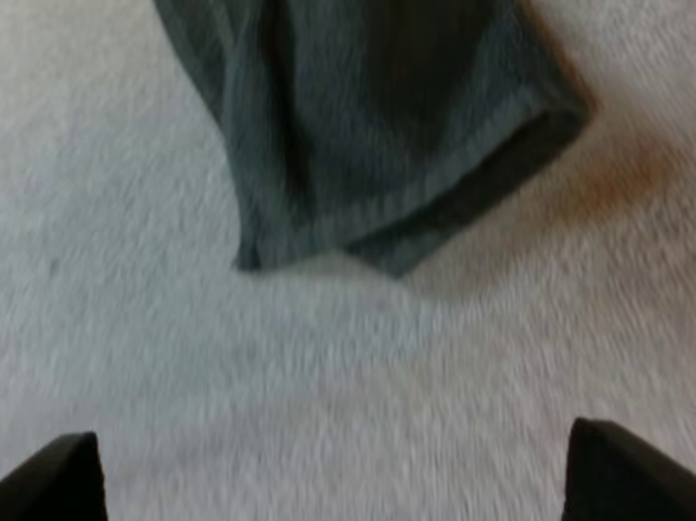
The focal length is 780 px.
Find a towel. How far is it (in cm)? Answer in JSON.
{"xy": [380, 113], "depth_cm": 30.6}
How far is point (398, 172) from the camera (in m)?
0.302
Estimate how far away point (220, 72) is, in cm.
35.2
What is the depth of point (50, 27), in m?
0.411
